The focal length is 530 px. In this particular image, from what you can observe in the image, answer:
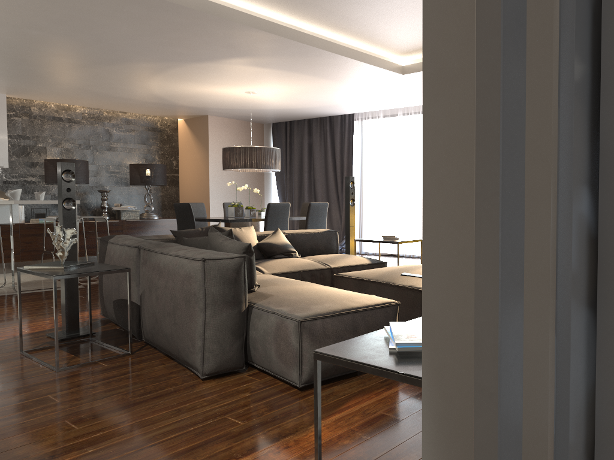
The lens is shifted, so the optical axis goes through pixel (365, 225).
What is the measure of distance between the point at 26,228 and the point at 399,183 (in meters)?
5.68

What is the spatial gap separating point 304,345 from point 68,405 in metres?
1.16

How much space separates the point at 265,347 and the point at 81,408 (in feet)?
3.01

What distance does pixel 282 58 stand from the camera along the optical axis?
560cm

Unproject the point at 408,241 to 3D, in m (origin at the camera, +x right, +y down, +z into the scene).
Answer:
(0.45, 0.18, 5.57)

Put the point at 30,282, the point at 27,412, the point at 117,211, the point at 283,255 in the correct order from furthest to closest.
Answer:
the point at 117,211, the point at 30,282, the point at 283,255, the point at 27,412

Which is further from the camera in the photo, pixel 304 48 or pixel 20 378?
pixel 304 48

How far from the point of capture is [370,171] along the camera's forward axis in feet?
31.2

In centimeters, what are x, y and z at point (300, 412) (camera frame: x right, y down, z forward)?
(-30, 88, 245)

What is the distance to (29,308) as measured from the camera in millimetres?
4885

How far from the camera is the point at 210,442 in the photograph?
216 cm

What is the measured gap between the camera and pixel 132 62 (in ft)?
18.9

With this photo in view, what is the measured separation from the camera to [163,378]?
9.61 feet

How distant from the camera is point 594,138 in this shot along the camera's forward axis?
77 centimetres

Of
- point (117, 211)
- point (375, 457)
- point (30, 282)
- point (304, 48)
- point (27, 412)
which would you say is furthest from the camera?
point (117, 211)

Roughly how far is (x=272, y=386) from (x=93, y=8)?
331cm

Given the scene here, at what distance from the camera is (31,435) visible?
2221 millimetres

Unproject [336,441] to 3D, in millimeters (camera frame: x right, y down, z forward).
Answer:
(-119, 889, 2159)

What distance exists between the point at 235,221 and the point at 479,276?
6.27 meters

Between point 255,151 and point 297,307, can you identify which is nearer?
point 297,307

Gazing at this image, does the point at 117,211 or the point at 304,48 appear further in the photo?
the point at 117,211

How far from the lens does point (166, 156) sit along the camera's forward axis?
973 cm

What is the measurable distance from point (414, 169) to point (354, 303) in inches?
247
